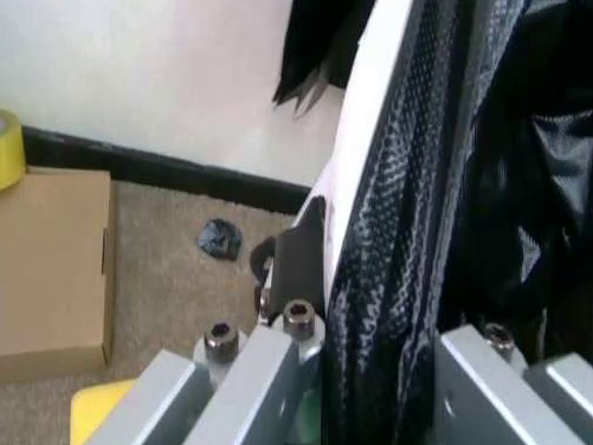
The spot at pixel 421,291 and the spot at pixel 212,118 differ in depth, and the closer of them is the spot at pixel 421,291.
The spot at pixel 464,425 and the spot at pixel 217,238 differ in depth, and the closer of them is the spot at pixel 464,425.
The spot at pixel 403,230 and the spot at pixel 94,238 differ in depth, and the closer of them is the spot at pixel 403,230.
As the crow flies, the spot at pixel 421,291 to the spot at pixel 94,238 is 448 mm.
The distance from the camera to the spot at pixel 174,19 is 410 mm.
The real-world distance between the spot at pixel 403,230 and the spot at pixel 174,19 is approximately 396 mm.
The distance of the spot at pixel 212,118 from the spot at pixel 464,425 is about 454 mm.
